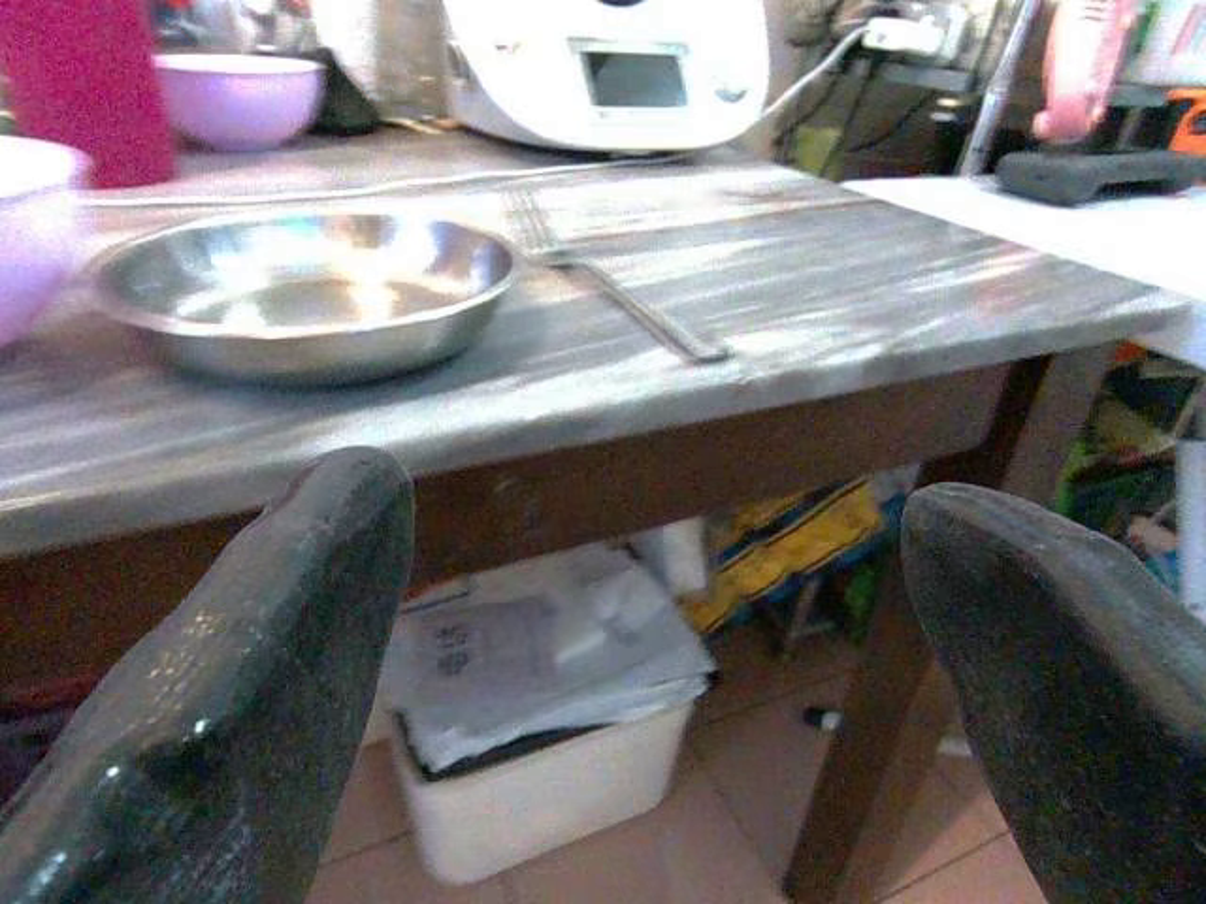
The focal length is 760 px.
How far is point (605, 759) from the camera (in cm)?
81.8
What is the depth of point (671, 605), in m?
0.854
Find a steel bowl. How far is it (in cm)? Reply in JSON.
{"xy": [308, 300], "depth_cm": 34.1}
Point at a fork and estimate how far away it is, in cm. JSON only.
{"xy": [541, 245], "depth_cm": 45.7}
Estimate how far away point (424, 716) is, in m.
0.714
